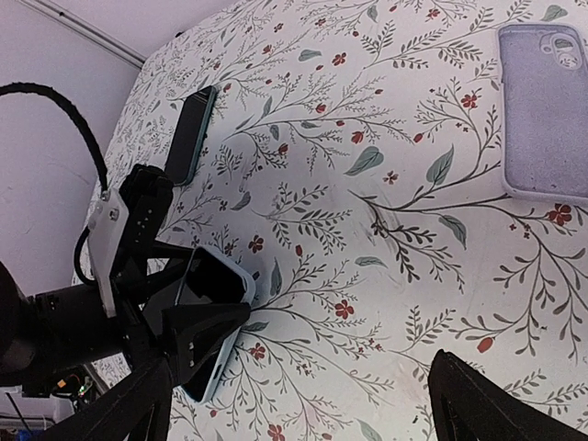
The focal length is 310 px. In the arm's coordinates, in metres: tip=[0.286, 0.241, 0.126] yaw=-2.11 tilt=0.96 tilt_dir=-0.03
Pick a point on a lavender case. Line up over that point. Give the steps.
Lavender case: pixel (542, 55)
Going straight down, the gripper lands at: (404, 350)
Offset right in the picture ≈ 0.154 m
Offset up in the picture ≈ 0.188 m
Picture right, in the arm's axes = (cos(yaw), sin(yaw)) = (cos(-2.11), sin(-2.11)) = (-0.513, -0.858)
Picture up, in the arm's axes = (-sin(yaw), cos(yaw)) = (0.858, -0.513)
Move = offset right × picture right + offset up × picture up = 0.154 × (-0.513, -0.858) + 0.188 × (0.858, -0.513) = (0.082, -0.229) m
Goal = tip + move = (0.286, 0.241) + (0.082, -0.229) = (0.368, 0.012) m
Length of the move = √(0.082² + (-0.229)²) = 0.243 m
Already lined up (within 0.02 m)? 0.243 ≥ 0.02, so no
